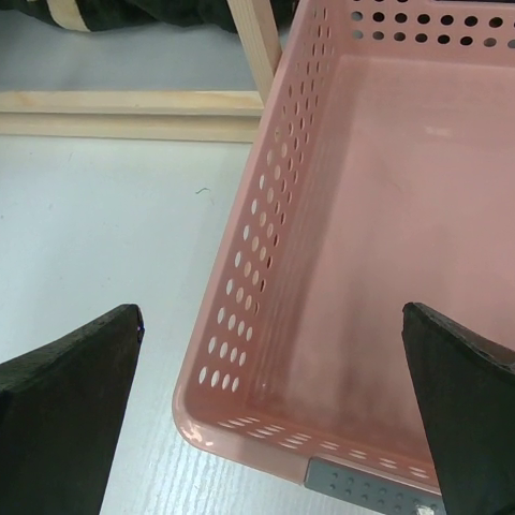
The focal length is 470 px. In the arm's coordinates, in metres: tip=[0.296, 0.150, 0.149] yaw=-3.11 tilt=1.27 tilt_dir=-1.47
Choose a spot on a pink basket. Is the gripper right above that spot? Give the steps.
Pink basket: at (491, 144)
Going straight down, the gripper lands at: (316, 370)
Offset right in the image ≈ 0.120 m
Offset up in the image ≈ 0.142 m
Image right, in the arm's axes = (cos(yaw), sin(yaw)) = (cos(-3.11), sin(-3.11)) = (-1.000, -0.032)
Image up, in the arm's axes = (-sin(yaw), cos(yaw)) = (0.032, -1.000)
Move = offset right × image right + offset up × image up = 0.120 × (-1.000, -0.032) + 0.142 × (0.032, -1.000) = (-0.115, -0.146) m
Goal = tip + move = (0.296, 0.150) + (-0.115, -0.146) = (0.181, 0.004) m
Length of the move = √((-0.115)² + (-0.146)²) = 0.186 m
Lined up (within 0.02 m)? 0.186 ≥ 0.02, so no
